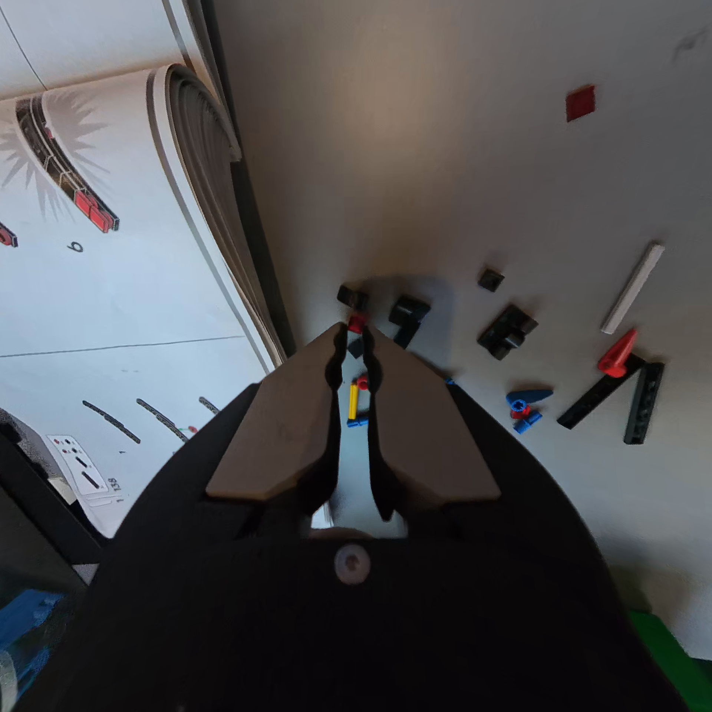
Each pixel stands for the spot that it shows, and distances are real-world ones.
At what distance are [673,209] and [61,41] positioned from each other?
0.232 meters

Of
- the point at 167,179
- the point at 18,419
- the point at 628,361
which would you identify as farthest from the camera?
the point at 18,419

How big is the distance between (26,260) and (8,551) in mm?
290

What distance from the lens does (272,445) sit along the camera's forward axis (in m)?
0.075

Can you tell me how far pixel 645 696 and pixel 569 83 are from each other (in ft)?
0.538

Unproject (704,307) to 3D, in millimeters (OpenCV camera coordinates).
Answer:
(155, -22, 133)

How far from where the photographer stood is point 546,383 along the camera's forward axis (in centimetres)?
15.7

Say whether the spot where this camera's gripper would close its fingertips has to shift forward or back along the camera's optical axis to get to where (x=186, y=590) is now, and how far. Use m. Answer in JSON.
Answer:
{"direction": "back", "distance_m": 0.106}

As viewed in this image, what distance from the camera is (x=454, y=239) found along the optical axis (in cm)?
13.4

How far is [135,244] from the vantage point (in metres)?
0.102

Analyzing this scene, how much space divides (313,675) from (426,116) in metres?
0.160

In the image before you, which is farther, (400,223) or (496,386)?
(496,386)

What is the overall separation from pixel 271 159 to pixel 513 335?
0.441ft

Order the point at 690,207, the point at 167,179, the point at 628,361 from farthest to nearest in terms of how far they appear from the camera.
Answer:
the point at 628,361 → the point at 690,207 → the point at 167,179

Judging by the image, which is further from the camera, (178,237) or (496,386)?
(496,386)

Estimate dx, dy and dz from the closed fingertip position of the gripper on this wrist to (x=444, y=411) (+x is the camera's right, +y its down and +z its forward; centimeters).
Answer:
(2.5, 3.1, -6.7)

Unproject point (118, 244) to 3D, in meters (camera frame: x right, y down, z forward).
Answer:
(-0.082, -0.038, 0.103)

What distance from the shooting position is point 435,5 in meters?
0.104

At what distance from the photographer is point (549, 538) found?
0.187 feet

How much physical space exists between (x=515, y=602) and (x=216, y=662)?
44 mm

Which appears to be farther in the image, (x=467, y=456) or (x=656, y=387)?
(x=656, y=387)

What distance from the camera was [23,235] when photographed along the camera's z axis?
102 millimetres

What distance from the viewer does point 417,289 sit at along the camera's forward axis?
0.475 ft

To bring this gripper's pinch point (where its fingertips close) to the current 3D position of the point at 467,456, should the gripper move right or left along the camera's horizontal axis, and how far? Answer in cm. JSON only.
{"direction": "right", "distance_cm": 2.7}

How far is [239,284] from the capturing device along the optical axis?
114 mm

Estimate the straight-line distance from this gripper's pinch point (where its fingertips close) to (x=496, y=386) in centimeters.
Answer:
8.3

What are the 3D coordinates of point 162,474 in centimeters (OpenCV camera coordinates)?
(-4.4, 2.7, 6.8)
